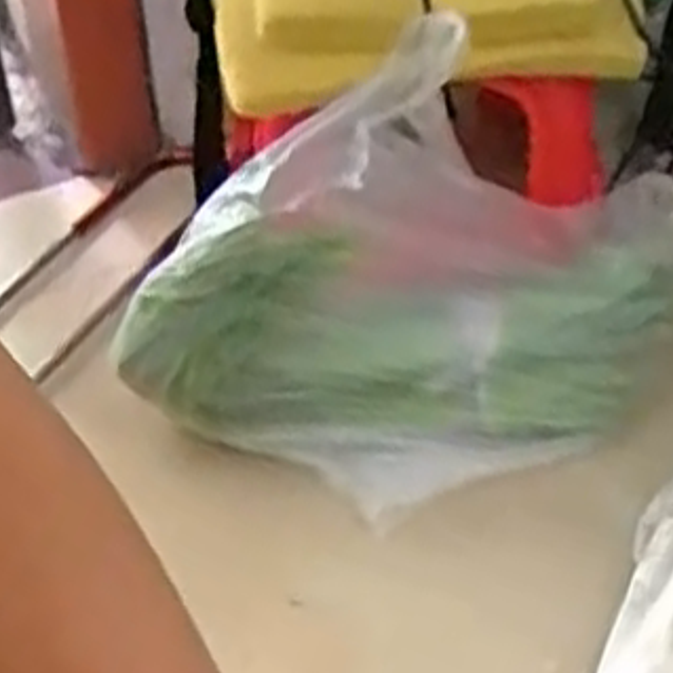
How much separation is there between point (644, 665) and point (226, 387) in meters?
0.37

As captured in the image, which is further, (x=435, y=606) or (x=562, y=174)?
(x=562, y=174)

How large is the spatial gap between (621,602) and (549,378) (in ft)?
0.61

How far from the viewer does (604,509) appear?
90.2cm

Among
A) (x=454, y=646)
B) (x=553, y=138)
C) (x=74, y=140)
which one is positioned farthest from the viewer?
(x=74, y=140)

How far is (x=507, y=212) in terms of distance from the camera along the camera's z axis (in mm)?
944

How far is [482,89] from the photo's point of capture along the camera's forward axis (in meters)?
1.00

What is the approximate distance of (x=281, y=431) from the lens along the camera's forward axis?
95.5cm

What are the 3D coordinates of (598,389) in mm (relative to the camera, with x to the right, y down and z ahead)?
(191, 39, 956)

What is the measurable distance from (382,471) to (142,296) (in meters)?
0.21

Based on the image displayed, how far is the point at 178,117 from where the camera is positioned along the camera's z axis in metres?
1.24

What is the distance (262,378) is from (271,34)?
0.24m

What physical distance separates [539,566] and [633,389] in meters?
0.15

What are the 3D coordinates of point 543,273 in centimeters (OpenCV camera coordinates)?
(14.6, -4.4, 93.6)

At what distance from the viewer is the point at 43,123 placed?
1305 millimetres

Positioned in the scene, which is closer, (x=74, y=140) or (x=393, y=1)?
(x=393, y=1)

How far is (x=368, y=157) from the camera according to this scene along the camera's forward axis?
0.93 m

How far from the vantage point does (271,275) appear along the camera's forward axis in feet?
2.98

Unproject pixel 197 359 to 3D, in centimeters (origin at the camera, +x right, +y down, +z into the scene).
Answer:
(-9.9, 1.7, 93.1)

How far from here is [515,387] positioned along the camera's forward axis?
95.3 centimetres

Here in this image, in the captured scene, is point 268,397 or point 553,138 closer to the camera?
point 268,397

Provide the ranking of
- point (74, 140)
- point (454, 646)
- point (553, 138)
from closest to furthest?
point (454, 646) → point (553, 138) → point (74, 140)

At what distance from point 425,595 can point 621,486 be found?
6.18 inches
